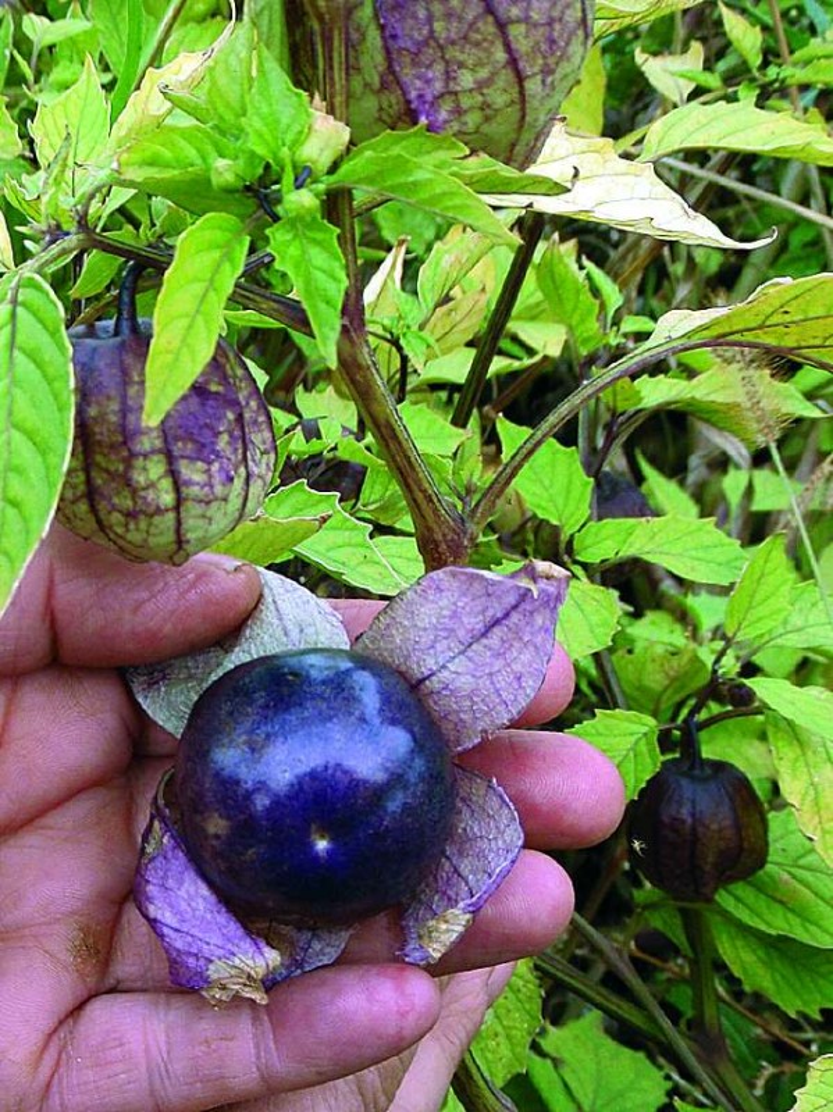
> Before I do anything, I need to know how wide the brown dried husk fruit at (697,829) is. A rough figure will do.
0.04 metres.
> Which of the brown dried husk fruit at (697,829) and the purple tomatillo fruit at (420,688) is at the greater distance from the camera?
The brown dried husk fruit.
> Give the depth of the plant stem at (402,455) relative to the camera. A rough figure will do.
0.30 metres.
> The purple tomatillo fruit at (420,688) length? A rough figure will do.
0.10 metres.
